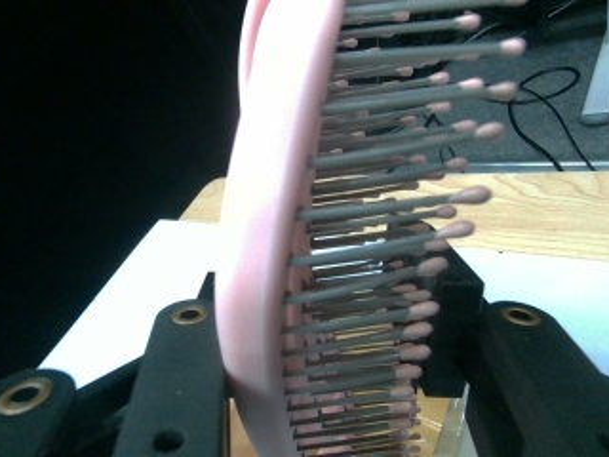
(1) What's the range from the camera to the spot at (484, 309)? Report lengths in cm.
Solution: Its depth is about 7.7 centimetres.
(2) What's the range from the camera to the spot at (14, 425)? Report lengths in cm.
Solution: Its depth is about 5.0 centimetres.
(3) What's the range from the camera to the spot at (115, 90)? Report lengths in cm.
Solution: Its depth is about 100.7 centimetres.
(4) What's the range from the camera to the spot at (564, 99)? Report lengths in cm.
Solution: Its depth is about 121.9 centimetres.
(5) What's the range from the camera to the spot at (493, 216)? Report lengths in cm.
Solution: Its depth is about 31.8 centimetres.
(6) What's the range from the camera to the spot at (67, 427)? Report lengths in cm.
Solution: Its depth is about 5.3 centimetres.
